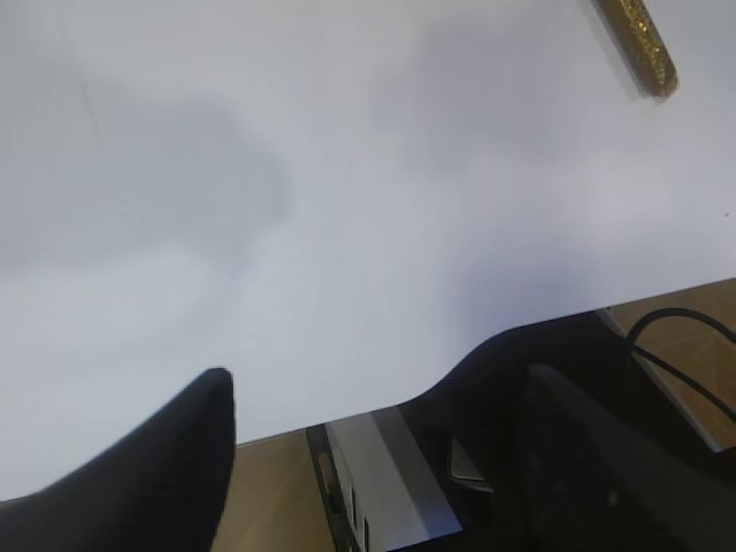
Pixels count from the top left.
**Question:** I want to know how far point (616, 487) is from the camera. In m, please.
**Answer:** 0.079 meters

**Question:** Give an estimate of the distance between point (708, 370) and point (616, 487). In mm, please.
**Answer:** 1492 millimeters

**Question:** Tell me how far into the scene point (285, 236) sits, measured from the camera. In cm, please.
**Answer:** 24.2 centimeters

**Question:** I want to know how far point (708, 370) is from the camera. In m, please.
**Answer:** 1.338 meters

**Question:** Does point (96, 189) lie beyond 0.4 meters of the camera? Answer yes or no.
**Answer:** No

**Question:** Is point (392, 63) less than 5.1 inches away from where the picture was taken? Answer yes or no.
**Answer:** No

